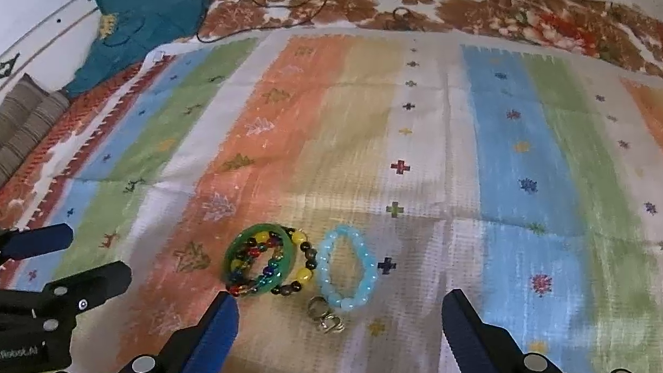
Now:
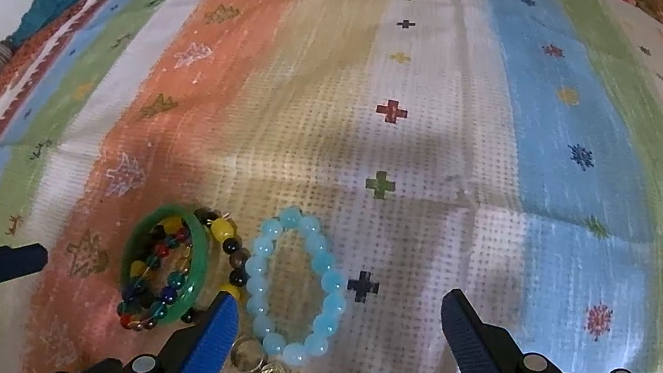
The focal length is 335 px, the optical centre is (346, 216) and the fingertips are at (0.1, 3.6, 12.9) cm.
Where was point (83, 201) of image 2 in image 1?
[183, 223]
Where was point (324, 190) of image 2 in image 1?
[362, 214]
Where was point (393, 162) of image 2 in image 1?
[402, 197]
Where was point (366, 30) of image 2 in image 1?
[383, 112]
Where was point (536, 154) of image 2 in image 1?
[494, 189]
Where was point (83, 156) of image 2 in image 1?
[180, 193]
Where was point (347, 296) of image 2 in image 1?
[378, 271]
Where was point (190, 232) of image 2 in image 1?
[280, 239]
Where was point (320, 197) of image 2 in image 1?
[360, 218]
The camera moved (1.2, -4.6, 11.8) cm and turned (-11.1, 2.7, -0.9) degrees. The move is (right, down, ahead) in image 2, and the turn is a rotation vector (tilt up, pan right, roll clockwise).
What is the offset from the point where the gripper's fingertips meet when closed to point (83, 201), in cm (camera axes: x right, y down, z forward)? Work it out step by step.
Same point in image 1: (183, 223)
Lens distortion: too large to triangulate
Depth ~ 19.6 cm
Right of the camera ~ -19.9 cm
Down from the camera ~ -1.1 cm
From the fingertips = (right, down, depth) - fingertips = (-19.9, -1.1, 19.6) - (0.1, 3.6, 12.9) = (-20.0, -4.7, 6.7) cm
Is that point where the fingertips would close? no
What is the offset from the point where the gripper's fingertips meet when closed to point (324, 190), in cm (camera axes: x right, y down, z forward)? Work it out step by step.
Same point in image 1: (362, 214)
Lens distortion: small
Without the rotation = (362, 214) rotated by (11.1, -2.7, 0.9) degrees = (347, 148)
Disparity in y = 148 - 190 = -42 px
Pixels from centre = 148 - 216 = -68 px
Depth = (focal length * move down - pixels from centre * move ahead) / disparity = (335 * (-4.6) - (-68) * 11.8) / (-42) = (-1541 - (-802.4)) / (-42) = -738.6 / (-42) = 17.6 cm
Right of the camera = (x - centre x) * depth / focal length = (324 - 346) * 17.6 / 335 = -1.2 cm
Down from the camera = (y - centre y) * depth / focal length = (190 - 216) * 17.6 / 335 = -1.4 cm
From the fingertips = (right, down, depth) - fingertips = (-1.2, -1.4, 17.6) - (0.1, 3.6, 12.9) = (-1.3, -5.0, 4.7) cm
Is that point where the fingertips would close? no
